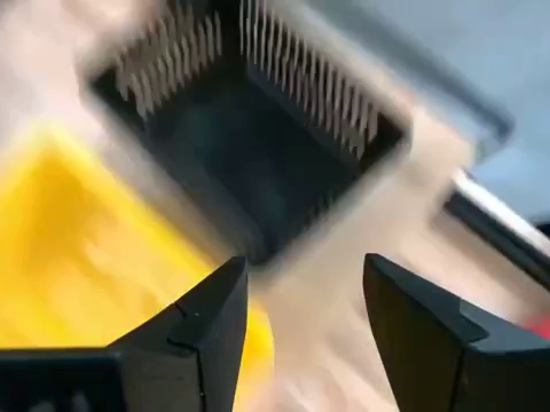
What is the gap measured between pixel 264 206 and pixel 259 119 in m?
0.097

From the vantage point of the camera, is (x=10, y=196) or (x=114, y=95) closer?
(x=10, y=196)

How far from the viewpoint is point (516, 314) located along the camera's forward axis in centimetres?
35.6

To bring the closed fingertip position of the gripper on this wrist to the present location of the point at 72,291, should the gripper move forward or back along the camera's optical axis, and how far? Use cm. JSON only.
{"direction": "forward", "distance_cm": 11.8}

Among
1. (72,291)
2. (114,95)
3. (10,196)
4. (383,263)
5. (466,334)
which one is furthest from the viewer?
(114,95)

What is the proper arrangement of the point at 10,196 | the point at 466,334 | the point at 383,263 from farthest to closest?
the point at 10,196 → the point at 383,263 → the point at 466,334

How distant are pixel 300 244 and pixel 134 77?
0.261 meters

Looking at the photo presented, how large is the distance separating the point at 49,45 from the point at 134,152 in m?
0.178

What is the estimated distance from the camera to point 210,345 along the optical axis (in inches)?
2.50

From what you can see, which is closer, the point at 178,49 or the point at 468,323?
the point at 468,323

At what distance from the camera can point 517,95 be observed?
0.980m

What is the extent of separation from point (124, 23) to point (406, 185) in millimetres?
393

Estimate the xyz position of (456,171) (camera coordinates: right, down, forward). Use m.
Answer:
(0.116, -0.022, 0.236)

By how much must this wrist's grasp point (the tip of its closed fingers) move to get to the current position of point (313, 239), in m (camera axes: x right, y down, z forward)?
(0.028, 0.015, 0.273)

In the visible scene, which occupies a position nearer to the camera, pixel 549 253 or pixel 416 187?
pixel 416 187

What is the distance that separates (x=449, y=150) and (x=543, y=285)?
22.2 centimetres

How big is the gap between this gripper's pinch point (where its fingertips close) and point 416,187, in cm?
15.2

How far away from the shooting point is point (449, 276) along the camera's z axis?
0.366m

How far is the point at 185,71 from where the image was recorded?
422 millimetres

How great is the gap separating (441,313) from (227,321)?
0.042 m

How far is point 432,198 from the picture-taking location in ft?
0.768

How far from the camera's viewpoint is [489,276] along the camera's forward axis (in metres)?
0.364

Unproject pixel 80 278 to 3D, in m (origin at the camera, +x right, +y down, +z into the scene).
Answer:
(-0.120, 0.045, 0.229)

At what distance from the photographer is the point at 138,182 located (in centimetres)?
40.2

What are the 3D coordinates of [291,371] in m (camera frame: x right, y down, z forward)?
(0.016, 0.160, 0.358)

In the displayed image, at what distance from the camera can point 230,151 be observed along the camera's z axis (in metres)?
0.403

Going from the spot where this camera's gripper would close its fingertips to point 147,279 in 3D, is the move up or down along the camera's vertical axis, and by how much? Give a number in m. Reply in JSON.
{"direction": "down", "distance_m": 0.027}
